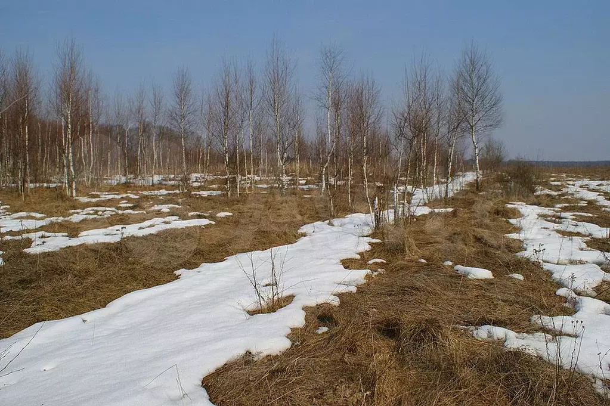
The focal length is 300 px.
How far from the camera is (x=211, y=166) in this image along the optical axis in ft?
123

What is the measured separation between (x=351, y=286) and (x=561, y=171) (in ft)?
120

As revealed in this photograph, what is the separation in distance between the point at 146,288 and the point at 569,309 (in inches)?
238

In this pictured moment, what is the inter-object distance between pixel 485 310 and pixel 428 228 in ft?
15.3

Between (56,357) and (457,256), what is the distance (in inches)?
255

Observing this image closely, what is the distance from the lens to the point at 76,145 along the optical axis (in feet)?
89.2

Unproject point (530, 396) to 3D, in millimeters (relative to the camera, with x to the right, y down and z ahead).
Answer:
(1697, 1455, 2270)

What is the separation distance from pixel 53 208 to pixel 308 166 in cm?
2614

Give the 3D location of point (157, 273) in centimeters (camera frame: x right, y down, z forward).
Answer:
(-279, 133, 570)

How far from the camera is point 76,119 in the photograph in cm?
1723

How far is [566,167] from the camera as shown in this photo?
133 ft

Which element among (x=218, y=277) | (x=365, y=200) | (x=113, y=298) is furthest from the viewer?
(x=365, y=200)

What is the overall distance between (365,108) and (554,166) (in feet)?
144

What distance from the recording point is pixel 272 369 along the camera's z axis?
2.62m

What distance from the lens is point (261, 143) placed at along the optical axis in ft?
83.3

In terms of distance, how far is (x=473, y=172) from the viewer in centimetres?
3531

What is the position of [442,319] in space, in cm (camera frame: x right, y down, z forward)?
(157, 132, 344)

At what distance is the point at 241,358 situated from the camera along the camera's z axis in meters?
2.87

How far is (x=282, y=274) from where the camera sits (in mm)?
5430

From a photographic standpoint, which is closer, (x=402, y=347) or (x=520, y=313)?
(x=402, y=347)

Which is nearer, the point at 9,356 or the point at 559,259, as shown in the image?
the point at 9,356

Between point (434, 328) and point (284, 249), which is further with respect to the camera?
point (284, 249)

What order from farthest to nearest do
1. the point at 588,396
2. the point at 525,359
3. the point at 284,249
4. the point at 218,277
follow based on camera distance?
1. the point at 284,249
2. the point at 218,277
3. the point at 525,359
4. the point at 588,396
